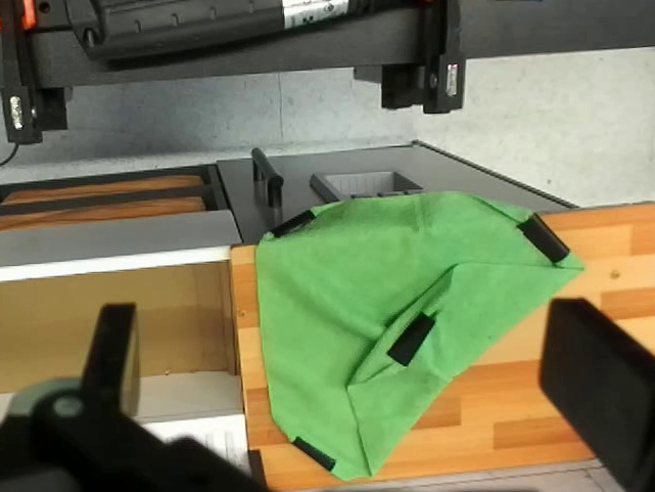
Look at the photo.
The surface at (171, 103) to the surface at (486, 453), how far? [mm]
About 748 mm, straight-line.
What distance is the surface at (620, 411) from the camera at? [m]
0.141 m.
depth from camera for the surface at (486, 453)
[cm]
The camera is 77.8 cm from the surface at (486, 453).
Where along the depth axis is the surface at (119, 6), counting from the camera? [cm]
Roughly 56.0 cm.
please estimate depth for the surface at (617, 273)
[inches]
The surface at (617, 273) sits about 29.1 in away.
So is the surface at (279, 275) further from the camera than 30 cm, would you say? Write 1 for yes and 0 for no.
1
